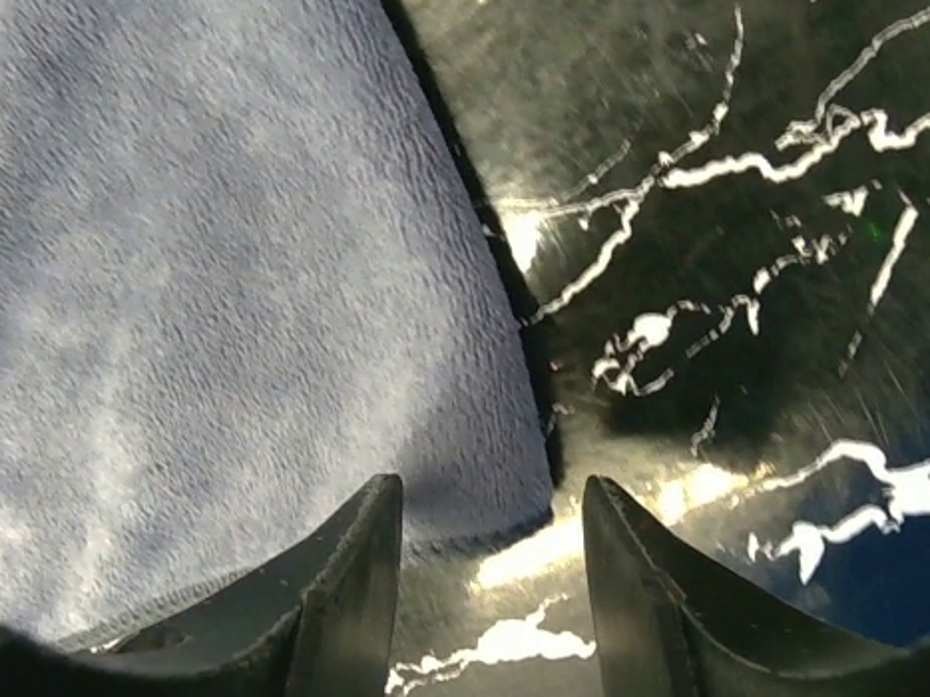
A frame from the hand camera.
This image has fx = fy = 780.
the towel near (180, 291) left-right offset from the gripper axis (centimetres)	left 7.0
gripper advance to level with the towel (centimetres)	4.9
